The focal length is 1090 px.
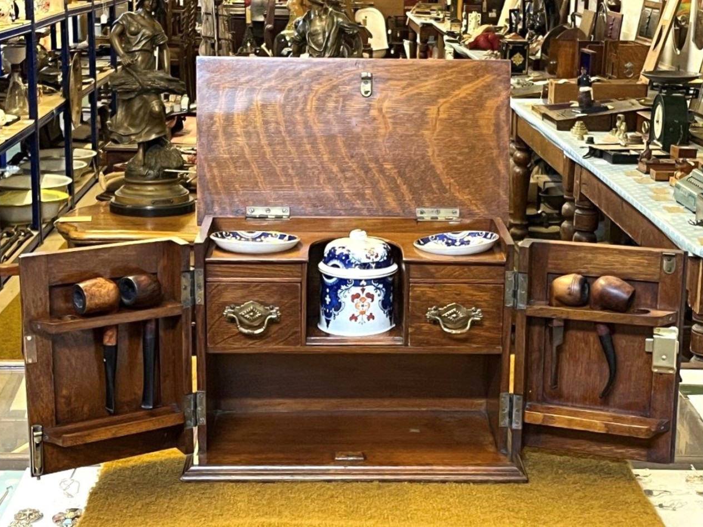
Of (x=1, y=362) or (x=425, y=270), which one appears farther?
(x=1, y=362)

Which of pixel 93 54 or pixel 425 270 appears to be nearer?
pixel 425 270

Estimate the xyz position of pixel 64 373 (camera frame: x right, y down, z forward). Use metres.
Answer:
(-0.43, 0.16, 1.61)

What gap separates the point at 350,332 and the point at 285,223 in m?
0.27

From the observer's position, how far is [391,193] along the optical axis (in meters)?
1.93

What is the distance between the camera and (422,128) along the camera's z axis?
6.31 feet

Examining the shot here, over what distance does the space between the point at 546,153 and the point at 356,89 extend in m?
3.14

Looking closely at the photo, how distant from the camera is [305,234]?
1.90 meters

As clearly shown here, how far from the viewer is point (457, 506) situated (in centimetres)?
163

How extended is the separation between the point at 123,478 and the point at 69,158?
5431mm

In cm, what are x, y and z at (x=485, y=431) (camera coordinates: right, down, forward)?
(23, 29, 187)

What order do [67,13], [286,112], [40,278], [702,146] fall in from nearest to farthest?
1. [40,278]
2. [286,112]
3. [702,146]
4. [67,13]

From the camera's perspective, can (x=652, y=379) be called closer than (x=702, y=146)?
Yes

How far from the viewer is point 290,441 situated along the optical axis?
1.82 metres

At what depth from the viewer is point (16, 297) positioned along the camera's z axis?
16.6ft

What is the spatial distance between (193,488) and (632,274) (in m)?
0.75

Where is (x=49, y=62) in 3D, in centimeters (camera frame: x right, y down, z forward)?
(-200, -132, 716)

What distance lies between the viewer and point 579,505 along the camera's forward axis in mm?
1659

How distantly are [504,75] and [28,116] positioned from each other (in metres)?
4.54

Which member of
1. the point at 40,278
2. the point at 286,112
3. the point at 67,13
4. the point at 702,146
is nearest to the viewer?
the point at 40,278

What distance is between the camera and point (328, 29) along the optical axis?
9.65 feet

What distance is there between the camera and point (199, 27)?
776 cm

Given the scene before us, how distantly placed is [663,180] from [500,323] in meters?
2.08
